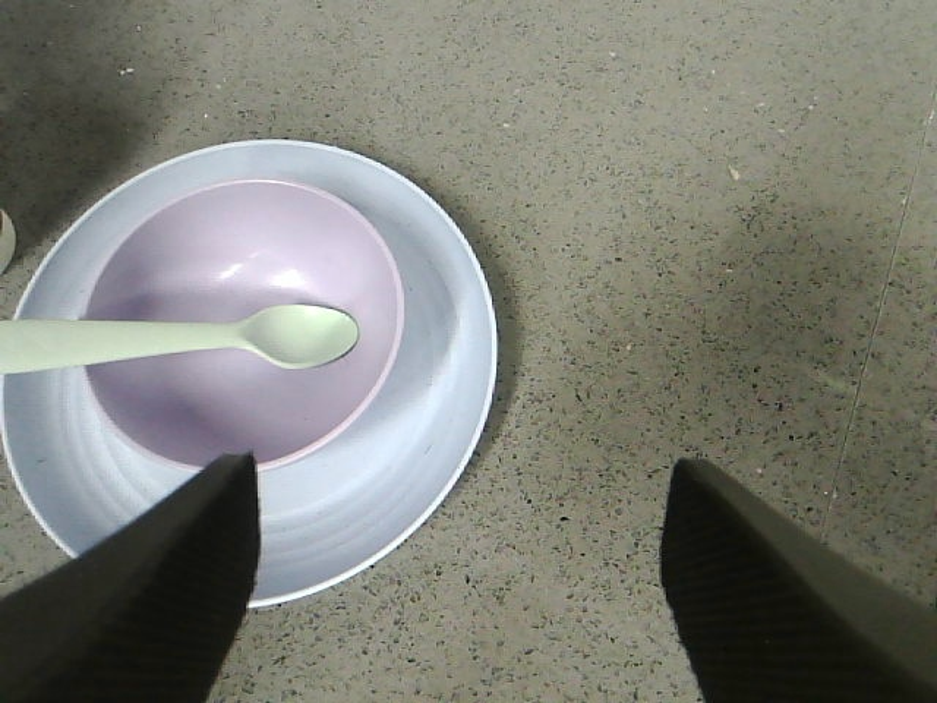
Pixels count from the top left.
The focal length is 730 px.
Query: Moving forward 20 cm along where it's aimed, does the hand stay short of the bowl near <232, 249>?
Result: yes
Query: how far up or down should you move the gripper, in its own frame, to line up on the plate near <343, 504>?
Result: 11.7 cm down
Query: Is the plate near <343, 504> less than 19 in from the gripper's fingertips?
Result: yes
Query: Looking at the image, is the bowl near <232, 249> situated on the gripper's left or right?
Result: left
